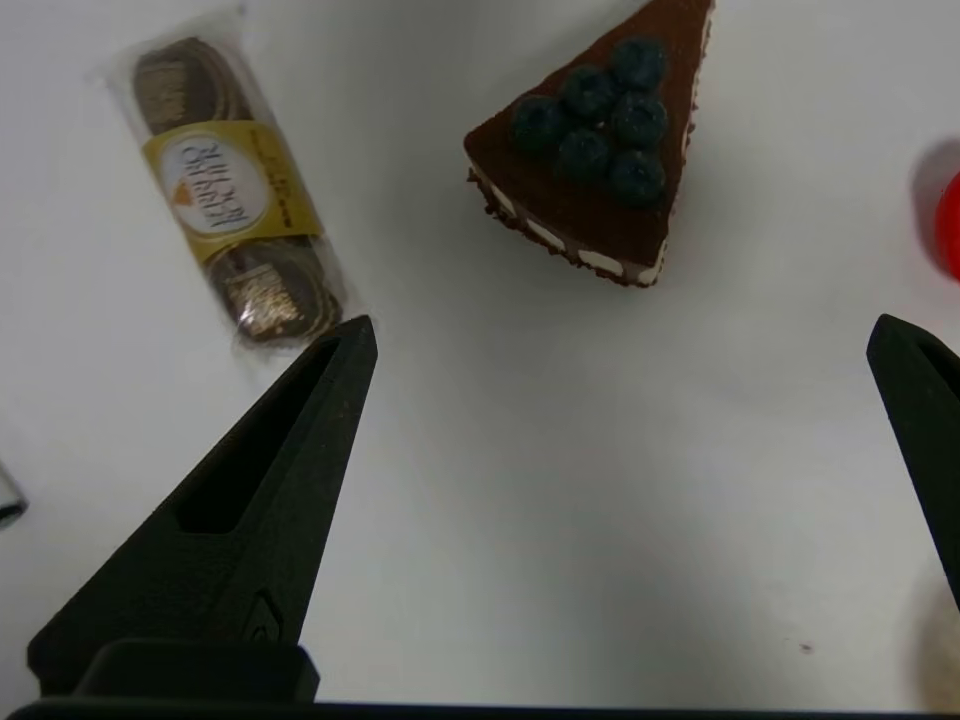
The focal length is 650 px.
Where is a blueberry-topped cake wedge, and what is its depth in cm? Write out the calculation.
Pixel: (579, 151)
Endpoints: (506, 108), (687, 146)
Size in the image = √((687 - 506)² + (146 - 108)²) = 185 px
Physical size ≈ 5.4 cm
Depth = focal length × physical size / size in the image = 650 × 5.4 / 185 = 19.0 cm
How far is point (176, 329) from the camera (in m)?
0.254
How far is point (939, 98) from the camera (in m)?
0.224
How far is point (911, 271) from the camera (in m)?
0.227
